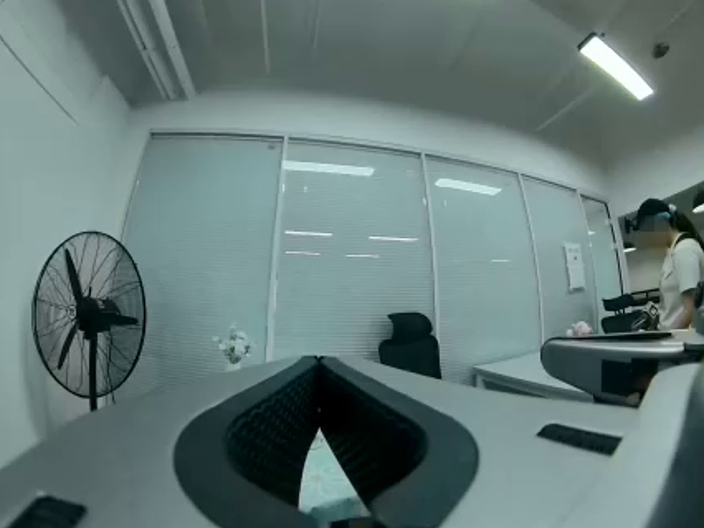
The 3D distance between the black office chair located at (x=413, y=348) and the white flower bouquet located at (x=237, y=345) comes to 107.1 cm.
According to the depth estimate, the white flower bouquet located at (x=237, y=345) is 83.8 cm from the camera.
